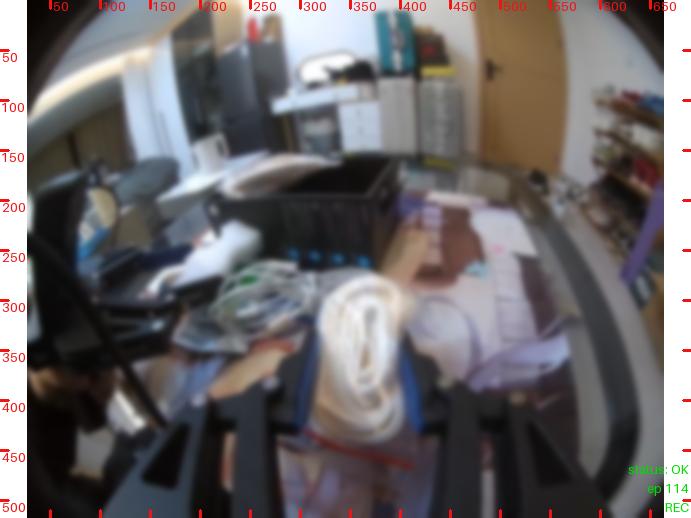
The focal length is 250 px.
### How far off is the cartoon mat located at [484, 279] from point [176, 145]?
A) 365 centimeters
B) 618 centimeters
A

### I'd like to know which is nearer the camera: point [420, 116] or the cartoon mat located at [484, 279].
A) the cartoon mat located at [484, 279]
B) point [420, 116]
A

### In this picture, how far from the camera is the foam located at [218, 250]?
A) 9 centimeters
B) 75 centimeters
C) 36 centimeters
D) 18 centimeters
D

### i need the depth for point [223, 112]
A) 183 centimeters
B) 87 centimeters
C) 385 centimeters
A

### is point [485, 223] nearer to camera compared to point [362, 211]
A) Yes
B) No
B

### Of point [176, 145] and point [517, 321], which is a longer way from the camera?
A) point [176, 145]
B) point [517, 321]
A

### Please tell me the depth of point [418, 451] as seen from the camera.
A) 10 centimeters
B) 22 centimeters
A

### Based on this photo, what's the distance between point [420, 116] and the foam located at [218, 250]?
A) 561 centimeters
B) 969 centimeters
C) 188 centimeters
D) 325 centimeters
C

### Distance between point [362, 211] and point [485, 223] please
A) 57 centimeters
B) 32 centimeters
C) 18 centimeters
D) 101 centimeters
C

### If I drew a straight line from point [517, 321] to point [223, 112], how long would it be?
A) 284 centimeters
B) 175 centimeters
A

